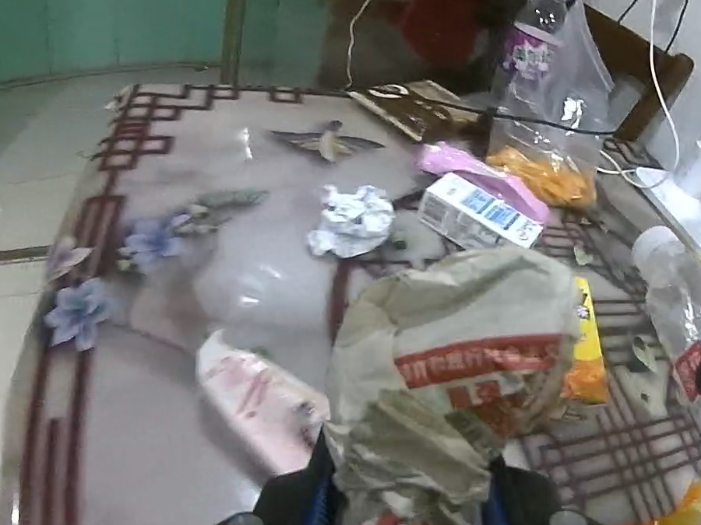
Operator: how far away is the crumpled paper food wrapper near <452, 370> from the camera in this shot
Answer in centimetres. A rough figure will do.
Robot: 9
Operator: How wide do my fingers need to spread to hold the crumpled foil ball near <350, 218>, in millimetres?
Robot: 62
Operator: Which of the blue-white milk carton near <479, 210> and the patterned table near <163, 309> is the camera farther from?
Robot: blue-white milk carton
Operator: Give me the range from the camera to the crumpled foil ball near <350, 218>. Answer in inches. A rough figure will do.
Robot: 15
